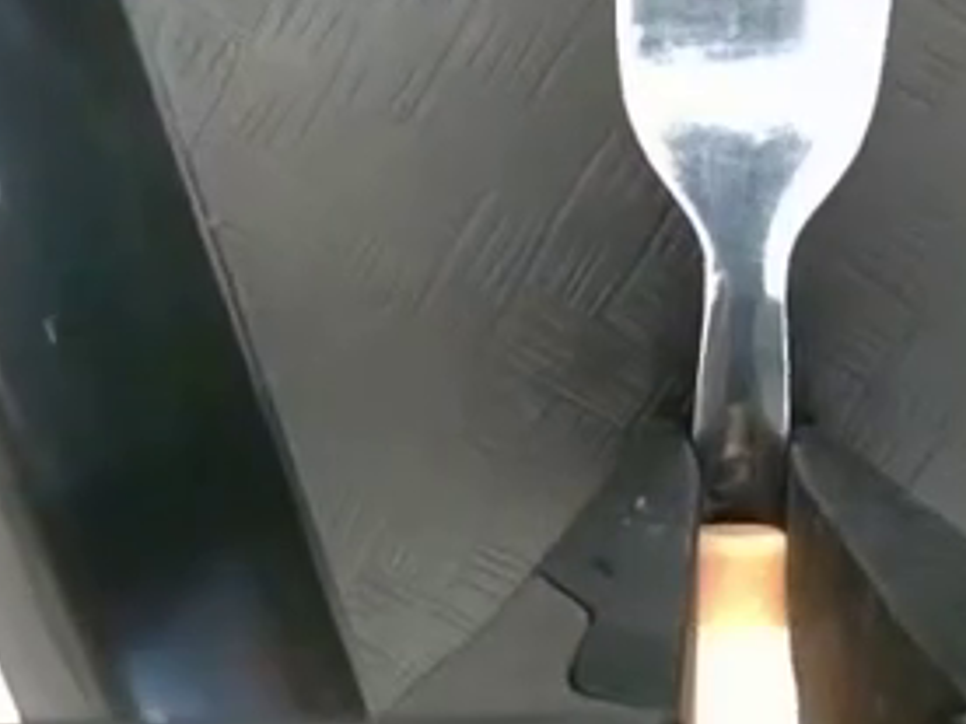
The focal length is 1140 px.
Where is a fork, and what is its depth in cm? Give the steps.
Pixel: (750, 29)
Edge pixels: (620, 74), (875, 86)
Span in pixels = √((875 - 620)² + (86 - 74)²) = 255 px
True span ≈ 2.3 cm
Depth = focal length · true span / span in pixels = 1140 · 2.3 / 255 = 10.3 cm
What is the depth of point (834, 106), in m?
0.10
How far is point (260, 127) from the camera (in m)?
0.10
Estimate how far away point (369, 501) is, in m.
0.12
